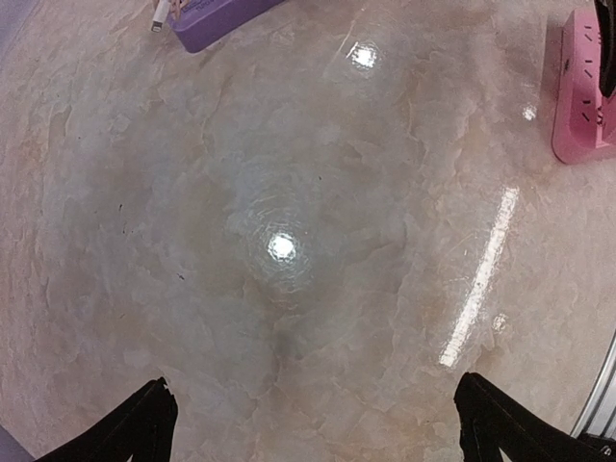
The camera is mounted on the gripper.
camera to pixel [268, 378] distance pls
[a] 9.8 centimeters [b] 20.8 centimeters [c] 44.1 centimeters
[b]
camera to pixel [574, 283] distance pls
[a] 55.0 centimeters [b] 19.5 centimeters [c] 32.8 centimeters [d] 11.6 centimeters
[b]
camera to pixel [423, 103] distance pls
[a] 13.8 centimeters [b] 21.6 centimeters
[b]
camera to pixel [51, 320] distance pls
[a] 22.5 centimeters [b] 32.9 centimeters
[a]
